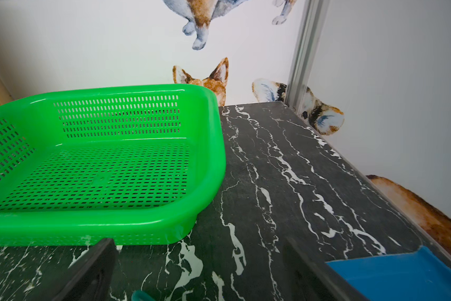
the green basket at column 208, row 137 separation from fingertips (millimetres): 148
